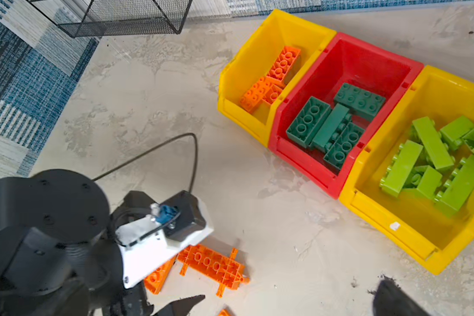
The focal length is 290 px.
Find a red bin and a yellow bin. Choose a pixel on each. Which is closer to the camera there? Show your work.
Red bin: pixel (359, 60), depth ≈ 41.3 cm
Yellow bin: pixel (251, 60), depth ≈ 48.9 cm
Compare the depths: 41.3 < 48.9
Closer: red bin
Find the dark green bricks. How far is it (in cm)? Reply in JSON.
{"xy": [332, 123], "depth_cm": 40.4}
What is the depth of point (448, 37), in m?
0.429
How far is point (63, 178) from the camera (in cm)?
20.9
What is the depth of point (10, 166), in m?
0.707
